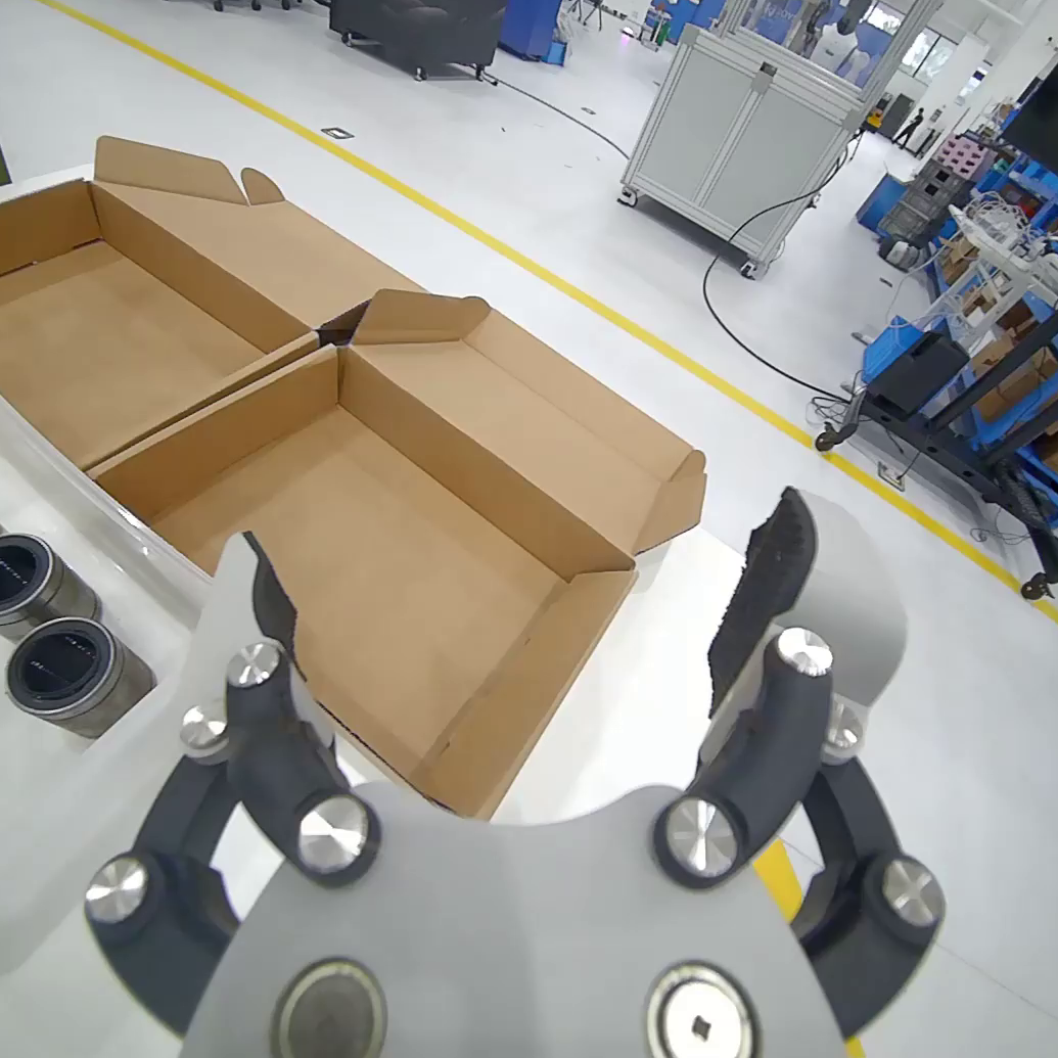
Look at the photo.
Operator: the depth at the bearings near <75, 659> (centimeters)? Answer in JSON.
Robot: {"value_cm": 25.7}
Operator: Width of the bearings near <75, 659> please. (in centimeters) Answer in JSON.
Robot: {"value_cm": 6.5}
